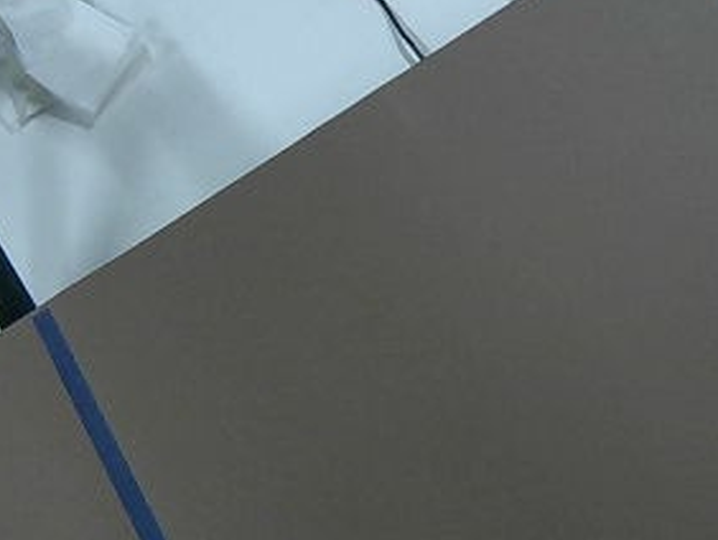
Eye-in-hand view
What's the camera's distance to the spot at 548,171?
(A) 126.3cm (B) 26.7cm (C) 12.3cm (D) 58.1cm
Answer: (D)
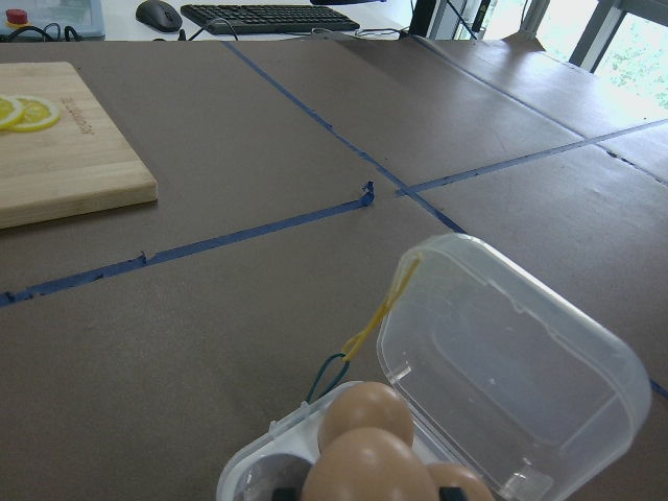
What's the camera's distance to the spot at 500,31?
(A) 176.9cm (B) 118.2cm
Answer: (B)
